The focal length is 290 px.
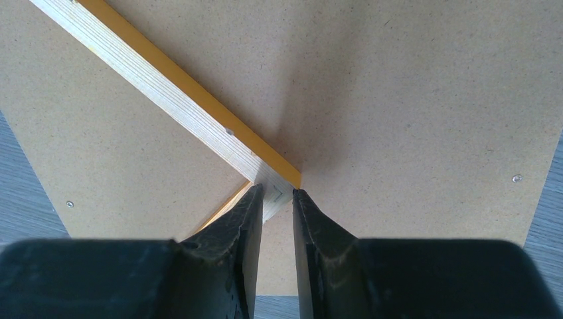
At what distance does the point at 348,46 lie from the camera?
0.444 ft

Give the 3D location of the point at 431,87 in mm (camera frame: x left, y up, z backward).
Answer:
(-73, 36, -139)

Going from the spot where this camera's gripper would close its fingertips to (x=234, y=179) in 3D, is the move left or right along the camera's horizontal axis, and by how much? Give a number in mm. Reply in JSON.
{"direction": "left", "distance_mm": 26}

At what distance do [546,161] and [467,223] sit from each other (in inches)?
2.02

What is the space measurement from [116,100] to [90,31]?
0.042 meters

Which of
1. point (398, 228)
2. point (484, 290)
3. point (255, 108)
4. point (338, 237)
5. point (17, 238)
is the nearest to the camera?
point (484, 290)

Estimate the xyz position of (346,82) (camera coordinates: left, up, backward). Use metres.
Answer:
(-0.032, 0.039, -0.143)

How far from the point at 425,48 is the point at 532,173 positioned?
0.092m

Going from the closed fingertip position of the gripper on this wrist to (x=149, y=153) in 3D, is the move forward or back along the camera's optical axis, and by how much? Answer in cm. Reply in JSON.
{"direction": "forward", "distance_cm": 2.2}

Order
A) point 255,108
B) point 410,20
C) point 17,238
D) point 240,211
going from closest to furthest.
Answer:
1. point 240,211
2. point 410,20
3. point 255,108
4. point 17,238

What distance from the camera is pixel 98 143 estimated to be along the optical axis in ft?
0.565

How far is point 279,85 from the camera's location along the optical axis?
147 mm

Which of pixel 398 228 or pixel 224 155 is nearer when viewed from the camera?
pixel 224 155

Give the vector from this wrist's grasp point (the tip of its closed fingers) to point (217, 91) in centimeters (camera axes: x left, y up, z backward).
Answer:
(3.2, 5.3, -0.2)

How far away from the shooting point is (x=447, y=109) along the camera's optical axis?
143 millimetres

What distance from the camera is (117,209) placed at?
194mm

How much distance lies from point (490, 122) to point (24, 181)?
0.951 feet

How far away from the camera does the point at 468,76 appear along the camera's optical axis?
5.33 inches

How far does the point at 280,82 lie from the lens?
0.478ft

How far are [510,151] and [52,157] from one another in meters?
0.268

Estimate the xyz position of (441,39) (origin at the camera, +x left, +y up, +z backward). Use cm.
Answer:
(-7.2, 5.5, -13.0)

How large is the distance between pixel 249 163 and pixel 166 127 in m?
0.056

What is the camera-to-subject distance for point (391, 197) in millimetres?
168

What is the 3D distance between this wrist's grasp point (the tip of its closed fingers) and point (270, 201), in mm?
9

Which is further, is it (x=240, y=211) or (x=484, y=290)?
(x=240, y=211)

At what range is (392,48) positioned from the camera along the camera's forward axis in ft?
0.439

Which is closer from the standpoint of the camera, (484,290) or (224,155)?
(484,290)
